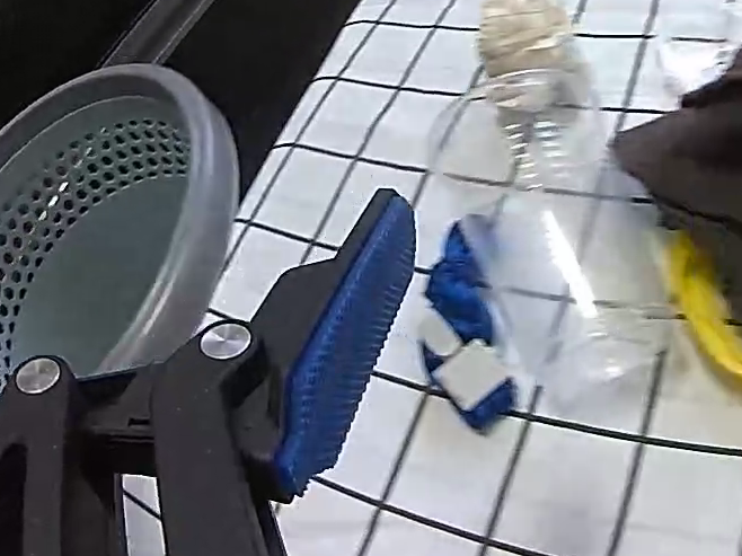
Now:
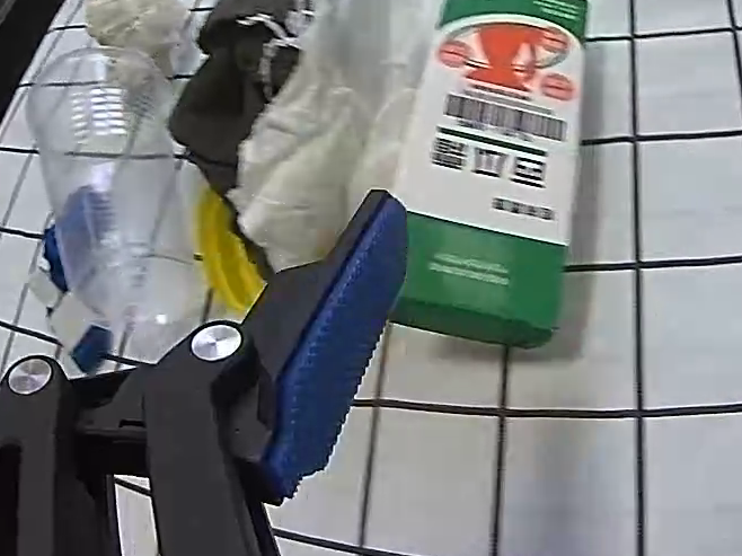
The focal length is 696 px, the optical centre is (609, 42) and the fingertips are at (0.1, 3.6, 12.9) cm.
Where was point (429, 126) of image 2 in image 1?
out of view
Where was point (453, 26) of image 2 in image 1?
out of view
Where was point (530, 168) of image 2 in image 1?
out of view
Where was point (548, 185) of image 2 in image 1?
out of view
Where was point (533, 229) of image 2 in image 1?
out of view
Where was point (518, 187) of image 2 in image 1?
out of view
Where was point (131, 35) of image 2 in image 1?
[537, 55]
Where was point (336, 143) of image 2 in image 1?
out of view
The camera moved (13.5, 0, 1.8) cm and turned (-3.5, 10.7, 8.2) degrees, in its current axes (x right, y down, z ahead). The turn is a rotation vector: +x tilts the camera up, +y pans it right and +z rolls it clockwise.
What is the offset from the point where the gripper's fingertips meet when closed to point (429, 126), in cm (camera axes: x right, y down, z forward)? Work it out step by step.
Same point in image 1: out of view, so can't triangulate
Estimated depth: about 19.4 cm
Right of the camera: about -5.2 cm
Down from the camera: about 2.4 cm
Offset = (right, down, depth) - fingertips = (-5.2, 2.4, 19.4) - (0.1, 3.6, 12.9) = (-5.3, -1.2, 6.5) cm
Between the fingers? no
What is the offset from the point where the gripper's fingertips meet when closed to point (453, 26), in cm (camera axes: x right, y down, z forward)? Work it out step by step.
Same point in image 1: out of view, so can't triangulate
Estimated depth: about 22.1 cm
Right of the camera = (x - centre x) * depth / focal length = (453 - 609) * 22.1 / 696 = -5.0 cm
Down from the camera = (y - centre y) * depth / focal length = (26 - 42) * 22.1 / 696 = -0.5 cm
Offset = (right, down, depth) - fingertips = (-5.0, -0.5, 22.1) - (0.1, 3.6, 12.9) = (-5.1, -4.1, 9.2) cm
Between the fingers? no
